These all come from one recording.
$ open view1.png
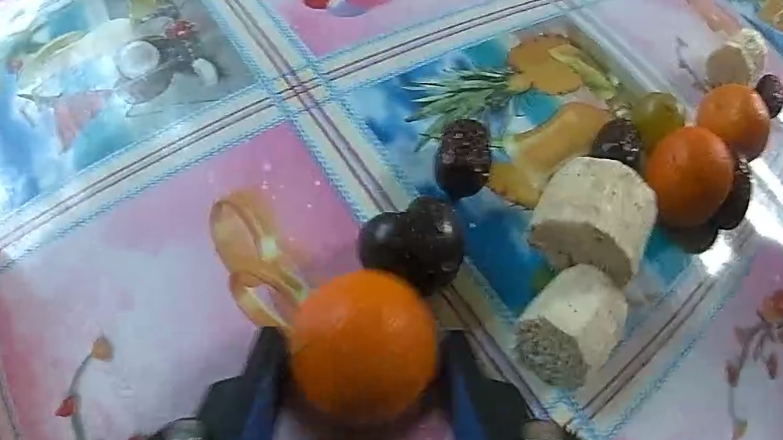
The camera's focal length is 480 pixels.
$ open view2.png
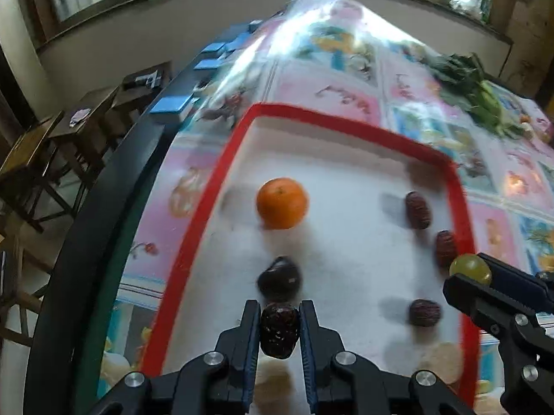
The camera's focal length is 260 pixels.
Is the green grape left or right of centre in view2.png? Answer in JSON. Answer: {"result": "right"}
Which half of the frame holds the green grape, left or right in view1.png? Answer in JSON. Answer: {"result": "right"}
